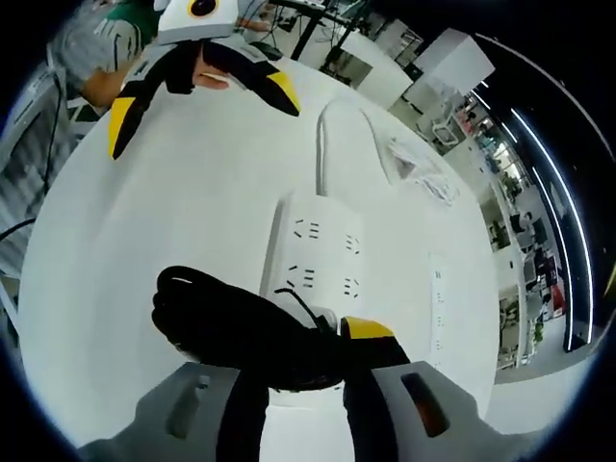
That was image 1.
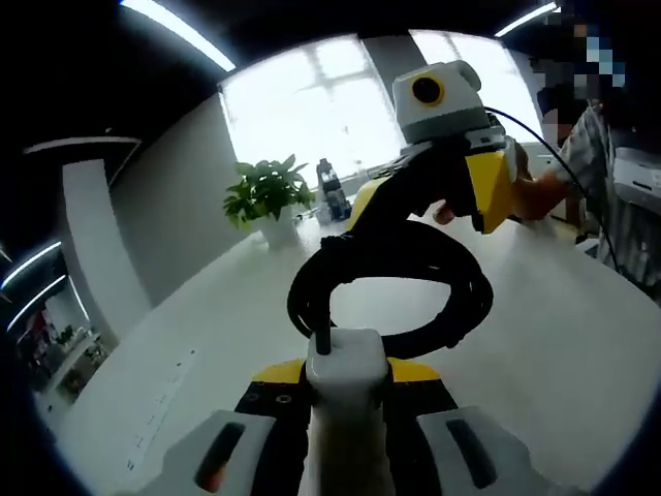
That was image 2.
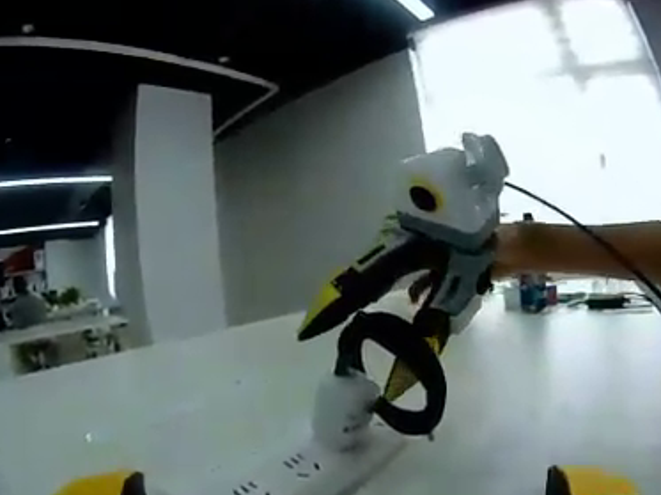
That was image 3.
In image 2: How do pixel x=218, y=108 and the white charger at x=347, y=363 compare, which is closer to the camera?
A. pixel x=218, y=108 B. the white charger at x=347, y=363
B.
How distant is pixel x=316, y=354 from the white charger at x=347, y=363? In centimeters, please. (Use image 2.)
1.5 cm.
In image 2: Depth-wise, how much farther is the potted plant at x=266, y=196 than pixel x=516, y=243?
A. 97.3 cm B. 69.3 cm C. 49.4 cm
C.
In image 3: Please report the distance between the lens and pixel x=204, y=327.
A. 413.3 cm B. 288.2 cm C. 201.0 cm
B.
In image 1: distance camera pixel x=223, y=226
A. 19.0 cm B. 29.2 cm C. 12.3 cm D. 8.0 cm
A.
